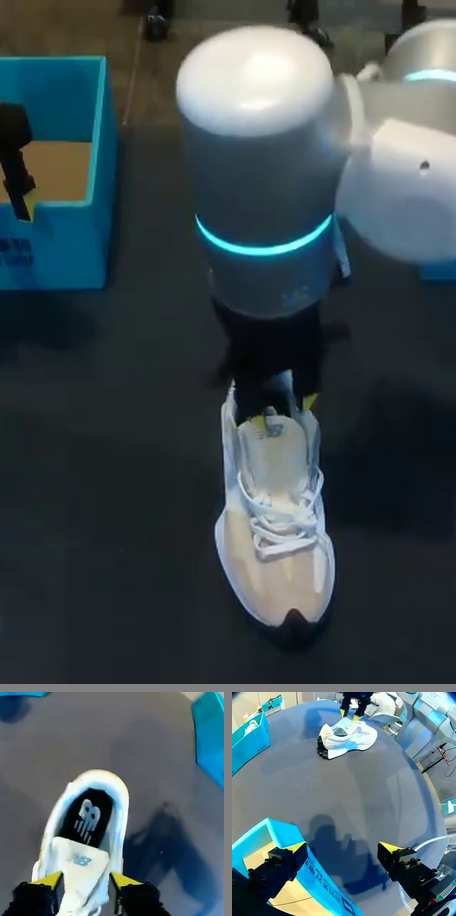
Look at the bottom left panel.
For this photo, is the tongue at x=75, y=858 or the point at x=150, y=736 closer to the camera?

The tongue at x=75, y=858.

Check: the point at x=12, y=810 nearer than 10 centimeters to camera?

No.

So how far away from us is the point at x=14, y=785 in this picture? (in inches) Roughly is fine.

8 inches.

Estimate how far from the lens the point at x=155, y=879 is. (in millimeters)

256 millimeters.

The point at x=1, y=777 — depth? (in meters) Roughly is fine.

0.19 meters.

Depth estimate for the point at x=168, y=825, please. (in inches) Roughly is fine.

11 inches.

